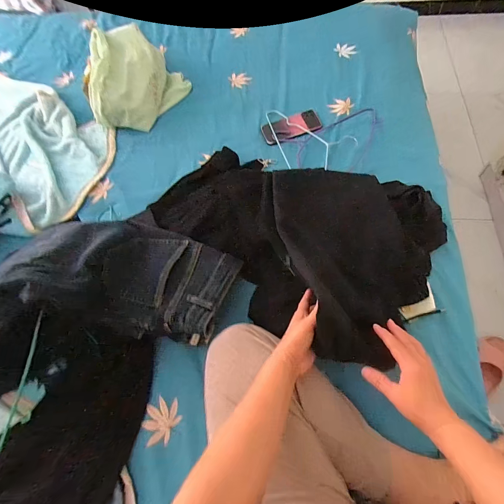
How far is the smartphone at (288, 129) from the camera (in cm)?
81.3
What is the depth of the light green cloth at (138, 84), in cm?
83.6
